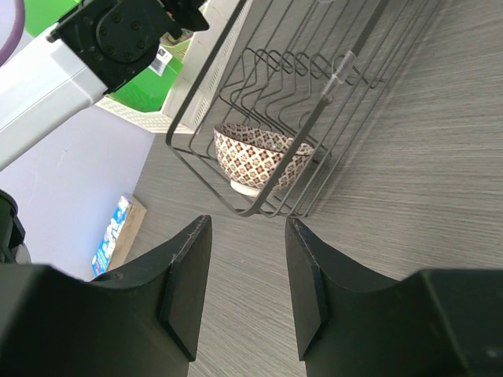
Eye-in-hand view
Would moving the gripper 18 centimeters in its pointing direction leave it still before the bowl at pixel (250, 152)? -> Nope
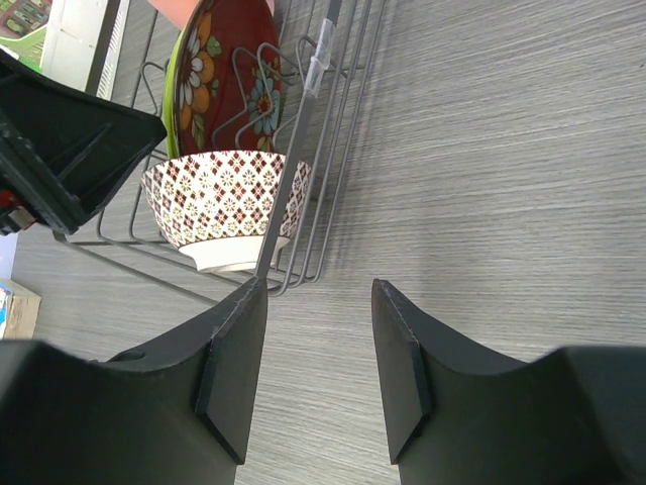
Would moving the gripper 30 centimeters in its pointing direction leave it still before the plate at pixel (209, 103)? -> Nope
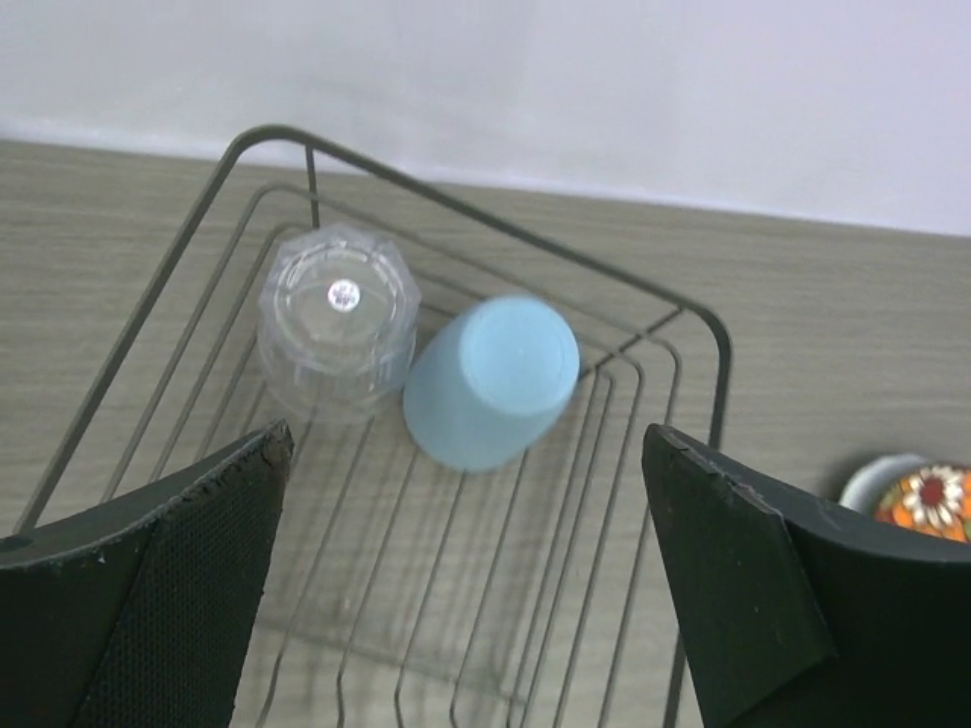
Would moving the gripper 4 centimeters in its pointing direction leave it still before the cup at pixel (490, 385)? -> Yep
